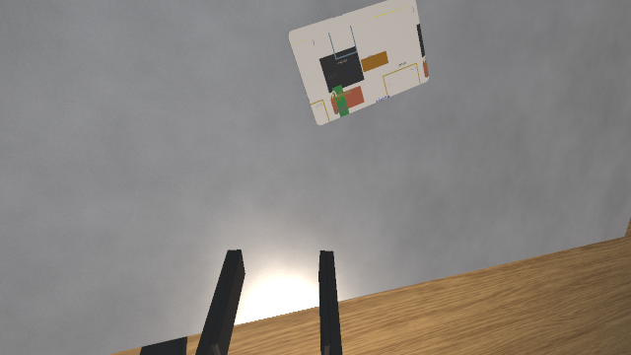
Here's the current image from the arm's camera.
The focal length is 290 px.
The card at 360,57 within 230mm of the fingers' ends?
yes
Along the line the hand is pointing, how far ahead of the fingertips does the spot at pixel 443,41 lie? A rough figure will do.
~132mm
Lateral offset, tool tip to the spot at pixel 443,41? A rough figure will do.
right: 101mm
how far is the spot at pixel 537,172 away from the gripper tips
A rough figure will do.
~260mm
